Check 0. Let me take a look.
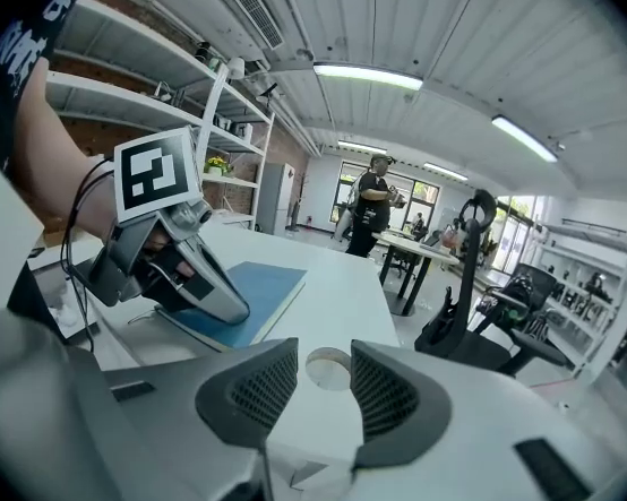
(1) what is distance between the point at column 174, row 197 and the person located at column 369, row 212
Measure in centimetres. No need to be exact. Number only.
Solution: 186
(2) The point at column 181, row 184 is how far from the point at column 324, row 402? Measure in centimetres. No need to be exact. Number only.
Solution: 22
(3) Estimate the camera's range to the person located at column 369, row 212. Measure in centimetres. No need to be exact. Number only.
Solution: 178
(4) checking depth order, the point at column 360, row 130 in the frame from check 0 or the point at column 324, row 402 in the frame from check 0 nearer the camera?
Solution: point at column 324, row 402 in the frame from check 0
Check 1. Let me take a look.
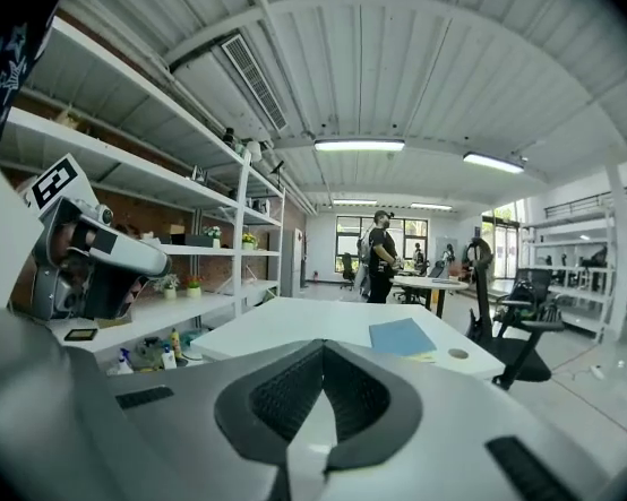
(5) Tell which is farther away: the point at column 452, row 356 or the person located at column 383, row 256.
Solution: person located at column 383, row 256
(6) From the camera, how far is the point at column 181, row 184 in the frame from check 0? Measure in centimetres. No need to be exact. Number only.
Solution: 12
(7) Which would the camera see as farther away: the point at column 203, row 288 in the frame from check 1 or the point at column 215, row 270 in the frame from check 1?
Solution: point at column 215, row 270 in the frame from check 1
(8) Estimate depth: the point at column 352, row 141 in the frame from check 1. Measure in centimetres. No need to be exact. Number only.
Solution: 195
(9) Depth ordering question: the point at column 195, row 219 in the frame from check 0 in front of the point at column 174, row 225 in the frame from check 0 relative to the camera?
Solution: No.
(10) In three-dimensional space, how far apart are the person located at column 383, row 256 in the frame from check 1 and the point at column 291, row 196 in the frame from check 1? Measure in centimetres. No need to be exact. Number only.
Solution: 305
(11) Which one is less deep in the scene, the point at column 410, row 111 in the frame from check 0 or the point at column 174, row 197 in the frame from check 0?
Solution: point at column 174, row 197 in the frame from check 0
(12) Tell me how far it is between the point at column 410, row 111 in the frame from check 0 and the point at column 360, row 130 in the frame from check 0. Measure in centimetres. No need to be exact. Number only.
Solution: 130
